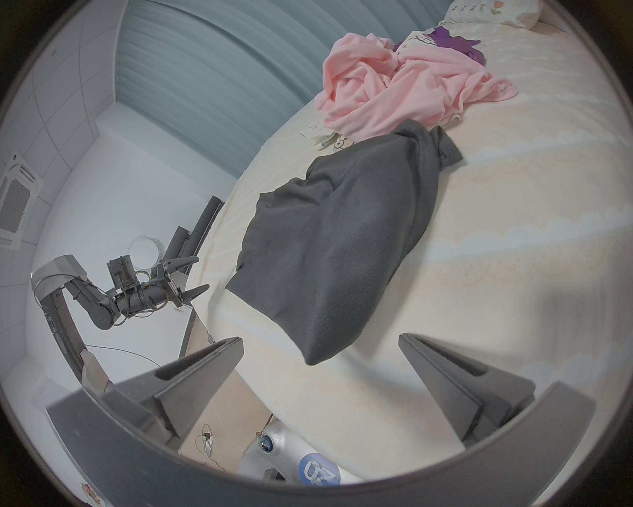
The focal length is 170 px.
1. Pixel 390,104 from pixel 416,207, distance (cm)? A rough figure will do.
12 centimetres
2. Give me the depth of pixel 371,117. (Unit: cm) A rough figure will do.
15 centimetres
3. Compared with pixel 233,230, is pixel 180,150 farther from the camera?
Yes
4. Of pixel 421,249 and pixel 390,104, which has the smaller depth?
Pixel 421,249
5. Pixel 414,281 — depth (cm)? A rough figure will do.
10 centimetres
